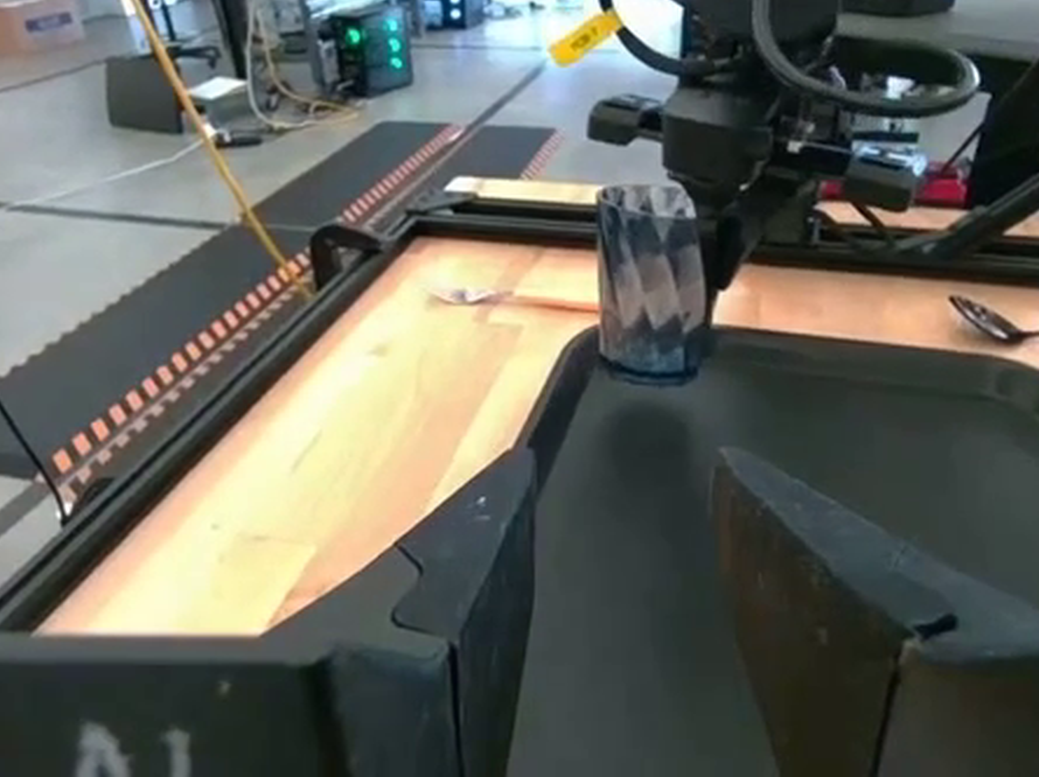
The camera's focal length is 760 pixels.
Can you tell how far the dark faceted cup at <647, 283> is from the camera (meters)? 0.458 m
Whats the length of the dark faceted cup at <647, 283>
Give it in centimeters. 12.4 cm
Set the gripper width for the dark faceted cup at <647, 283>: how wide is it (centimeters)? 6.4 cm
